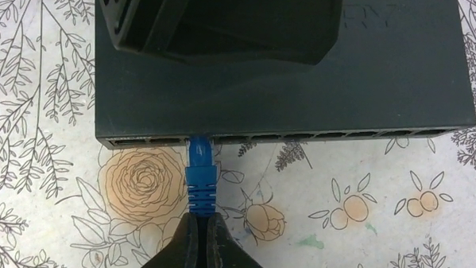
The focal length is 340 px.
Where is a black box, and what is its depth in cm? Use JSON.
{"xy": [385, 88], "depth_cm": 14.1}
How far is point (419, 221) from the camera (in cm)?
16.2
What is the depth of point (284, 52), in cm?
11.2
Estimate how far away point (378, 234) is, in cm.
16.0
